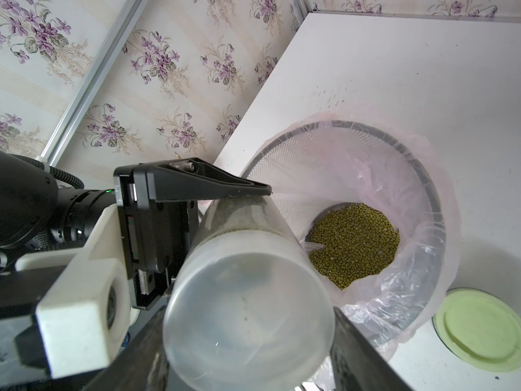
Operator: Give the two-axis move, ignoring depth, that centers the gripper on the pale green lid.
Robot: Shift 27.6 centimeters right and 16.2 centimeters down.
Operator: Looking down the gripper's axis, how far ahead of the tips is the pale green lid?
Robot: About 10.5 centimeters.
